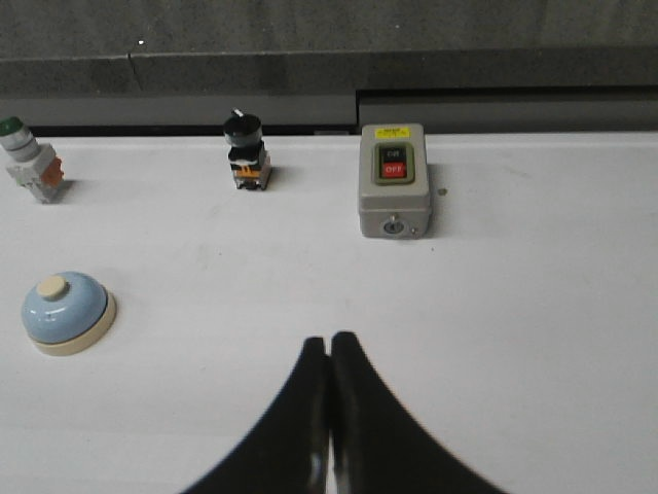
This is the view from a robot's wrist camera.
Along the camera's viewing axis, the point at [191, 78] is 20.3 inches out.
Of the point at [587, 273] and the point at [259, 148], the more remote from the camera is the point at [259, 148].
Checking the point at [479, 452] against the point at [355, 211], the one with less depth is the point at [479, 452].
In this image, the depth of the point at [516, 200] is roughly 18.4 inches.
Seen from the camera, the point at [612, 213] lies at a depth of 17.6 inches.
The 3D distance between the point at [355, 211] and the point at [479, 452] comes to 9.2 inches.
Between the point at [191, 78] and the point at [587, 273], the distance is 16.0 inches.
The point at [612, 213] and the point at [516, 200] are 3.1 inches apart.
